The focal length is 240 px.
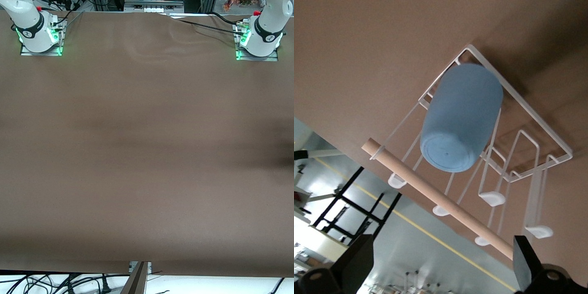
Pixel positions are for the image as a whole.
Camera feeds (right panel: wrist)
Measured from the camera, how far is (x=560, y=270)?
4.08 inches

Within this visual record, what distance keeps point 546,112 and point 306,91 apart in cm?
45.7

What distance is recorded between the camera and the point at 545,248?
57.2 centimetres

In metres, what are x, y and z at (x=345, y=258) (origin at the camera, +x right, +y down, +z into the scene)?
(-0.048, 0.057, 0.124)

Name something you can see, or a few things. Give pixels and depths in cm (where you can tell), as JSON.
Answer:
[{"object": "light-blue handleless plastic cup", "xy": [460, 117], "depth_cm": 21.9}, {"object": "small white wire-frame drying rack", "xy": [531, 131]}, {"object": "pale wooden dowel", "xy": [440, 197], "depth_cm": 24.7}]

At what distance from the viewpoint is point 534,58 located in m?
0.270

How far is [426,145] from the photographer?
0.733 ft

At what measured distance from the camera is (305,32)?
1.274 ft

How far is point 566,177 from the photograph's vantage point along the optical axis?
14.94 inches

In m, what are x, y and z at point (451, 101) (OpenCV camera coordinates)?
(0.011, -0.044, 0.232)

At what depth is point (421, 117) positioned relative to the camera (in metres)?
0.415

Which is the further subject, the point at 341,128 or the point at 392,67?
the point at 341,128

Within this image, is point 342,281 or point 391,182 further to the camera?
point 391,182

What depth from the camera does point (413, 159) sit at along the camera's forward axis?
20.22 inches

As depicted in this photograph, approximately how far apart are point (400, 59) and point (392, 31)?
0.039 meters

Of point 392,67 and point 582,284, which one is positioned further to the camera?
point 582,284

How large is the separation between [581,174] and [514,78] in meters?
0.195

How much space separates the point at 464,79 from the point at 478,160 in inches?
8.30
